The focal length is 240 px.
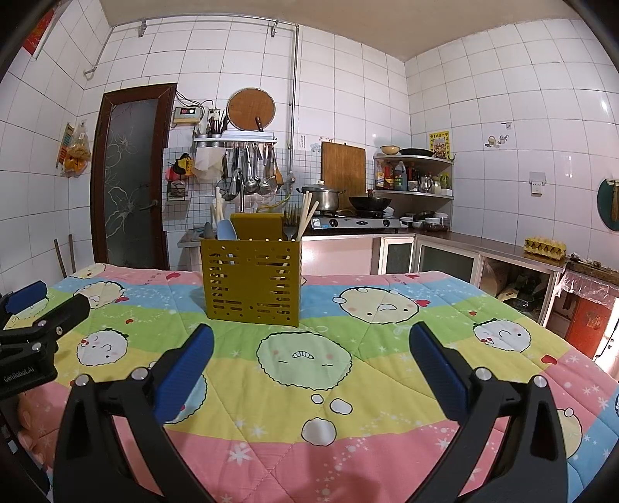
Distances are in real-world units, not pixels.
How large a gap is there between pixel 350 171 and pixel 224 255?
5.987 feet

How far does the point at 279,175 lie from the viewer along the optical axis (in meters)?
1.655

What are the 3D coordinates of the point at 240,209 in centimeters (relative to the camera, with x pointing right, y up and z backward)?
(-50.0, 31.9, -162.5)

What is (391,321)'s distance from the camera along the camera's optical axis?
34.8 centimetres

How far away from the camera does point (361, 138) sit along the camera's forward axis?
195.8cm

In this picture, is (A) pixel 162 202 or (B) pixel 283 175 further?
(B) pixel 283 175

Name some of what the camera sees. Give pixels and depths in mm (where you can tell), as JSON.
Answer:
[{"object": "egg carton", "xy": [543, 248]}, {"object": "colourful cartoon quilt", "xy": [348, 368], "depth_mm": 250}]

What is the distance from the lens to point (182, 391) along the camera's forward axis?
0.070 m

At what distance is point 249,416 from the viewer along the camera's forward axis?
0.572 feet

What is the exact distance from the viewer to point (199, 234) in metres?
1.302

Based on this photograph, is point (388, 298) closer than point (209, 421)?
No

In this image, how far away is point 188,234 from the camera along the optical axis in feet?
4.112

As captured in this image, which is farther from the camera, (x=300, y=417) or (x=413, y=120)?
(x=413, y=120)

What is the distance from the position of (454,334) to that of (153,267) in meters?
1.830

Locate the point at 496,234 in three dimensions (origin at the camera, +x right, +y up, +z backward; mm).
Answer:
(1492, 158, -1478)

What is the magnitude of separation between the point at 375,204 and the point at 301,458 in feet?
5.346

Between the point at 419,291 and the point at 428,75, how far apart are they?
2.568 meters

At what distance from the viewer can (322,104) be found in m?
1.743
